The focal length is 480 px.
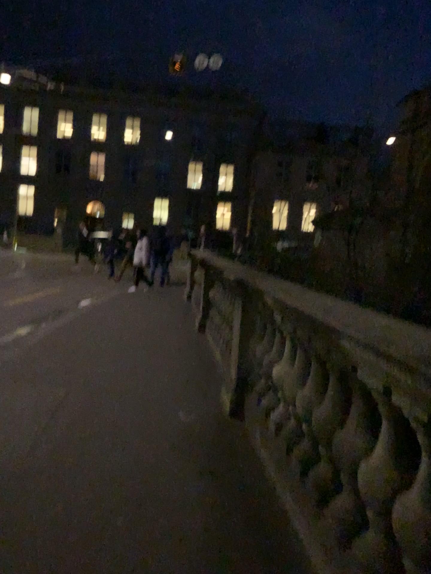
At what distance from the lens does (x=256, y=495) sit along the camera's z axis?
2598mm

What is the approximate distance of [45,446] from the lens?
3.12 meters

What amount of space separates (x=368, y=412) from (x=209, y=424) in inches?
81.1

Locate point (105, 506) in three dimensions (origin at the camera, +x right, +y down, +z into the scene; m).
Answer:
(-0.55, 1.14, 2.42)

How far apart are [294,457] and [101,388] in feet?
7.71

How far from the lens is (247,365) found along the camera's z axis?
3604mm

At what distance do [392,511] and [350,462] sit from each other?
47 cm

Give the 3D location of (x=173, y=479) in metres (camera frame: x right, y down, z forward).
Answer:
(-0.24, 1.13, 2.73)

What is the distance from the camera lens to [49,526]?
2.24 m

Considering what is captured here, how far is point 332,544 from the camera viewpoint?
6.03 ft

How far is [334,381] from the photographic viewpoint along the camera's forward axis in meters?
2.09

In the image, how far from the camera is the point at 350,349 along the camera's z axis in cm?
151

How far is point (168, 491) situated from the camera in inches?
103

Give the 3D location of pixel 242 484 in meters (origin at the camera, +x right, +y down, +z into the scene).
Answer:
(0.16, 1.15, 2.71)

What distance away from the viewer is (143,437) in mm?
3324

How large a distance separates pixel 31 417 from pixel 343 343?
2.87 m
